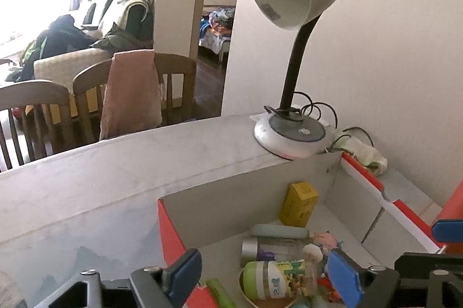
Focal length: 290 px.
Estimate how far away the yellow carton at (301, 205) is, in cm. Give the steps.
Real span ≈ 4.2 cm
Endpoints: (283, 199), (313, 209)
Span in pixels = sqrt((313 - 283)^2 + (209 - 199)^2) = 32 px
Distance = focal length * real span / span in pixels = 290 * 4.2 / 32 = 38.1 cm
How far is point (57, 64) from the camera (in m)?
1.237
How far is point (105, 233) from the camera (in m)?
0.352
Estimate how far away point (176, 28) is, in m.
1.715
